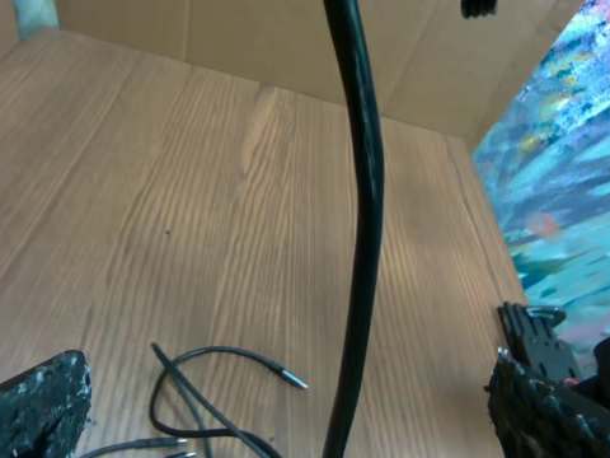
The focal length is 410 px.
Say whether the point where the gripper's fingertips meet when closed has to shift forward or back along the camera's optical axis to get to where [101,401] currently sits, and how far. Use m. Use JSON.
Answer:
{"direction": "forward", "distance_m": 0.255}

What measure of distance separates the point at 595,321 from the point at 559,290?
9.66 inches

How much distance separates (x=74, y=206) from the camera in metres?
0.469

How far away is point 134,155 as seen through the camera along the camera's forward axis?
21.55 inches

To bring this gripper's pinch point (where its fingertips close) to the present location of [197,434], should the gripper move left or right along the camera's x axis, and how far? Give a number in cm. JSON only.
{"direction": "left", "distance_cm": 9.0}

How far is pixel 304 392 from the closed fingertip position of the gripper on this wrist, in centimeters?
33.8

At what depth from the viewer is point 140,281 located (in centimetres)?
43.3

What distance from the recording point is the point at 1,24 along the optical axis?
58.5 cm

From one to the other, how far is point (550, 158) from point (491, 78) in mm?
276

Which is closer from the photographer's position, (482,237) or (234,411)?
(234,411)

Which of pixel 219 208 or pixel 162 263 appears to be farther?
pixel 219 208

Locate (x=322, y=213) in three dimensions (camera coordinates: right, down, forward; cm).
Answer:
(2.4, -2.2, 58.3)

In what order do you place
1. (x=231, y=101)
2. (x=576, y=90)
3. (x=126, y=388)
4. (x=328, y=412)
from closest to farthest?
(x=126, y=388)
(x=328, y=412)
(x=231, y=101)
(x=576, y=90)

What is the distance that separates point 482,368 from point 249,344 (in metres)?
0.278

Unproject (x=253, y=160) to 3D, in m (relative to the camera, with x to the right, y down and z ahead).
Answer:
(-0.077, -0.101, 0.612)

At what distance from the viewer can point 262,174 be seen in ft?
1.958

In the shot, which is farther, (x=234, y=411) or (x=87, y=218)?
(x=87, y=218)

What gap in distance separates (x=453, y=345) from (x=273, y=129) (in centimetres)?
41.9

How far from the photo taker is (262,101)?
72.0 centimetres

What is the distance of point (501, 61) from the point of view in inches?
28.51

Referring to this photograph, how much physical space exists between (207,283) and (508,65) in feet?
2.109

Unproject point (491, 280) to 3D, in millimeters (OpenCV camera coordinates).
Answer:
(265, 73, 593)

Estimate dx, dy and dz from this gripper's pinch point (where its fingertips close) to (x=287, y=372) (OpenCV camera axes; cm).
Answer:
(-1.4, 10.9, 31.8)

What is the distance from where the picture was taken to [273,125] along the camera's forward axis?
68.4 centimetres

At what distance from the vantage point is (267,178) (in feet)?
1.954

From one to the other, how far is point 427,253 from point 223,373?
336 mm

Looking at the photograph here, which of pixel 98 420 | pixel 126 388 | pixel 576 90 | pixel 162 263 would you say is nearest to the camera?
pixel 98 420
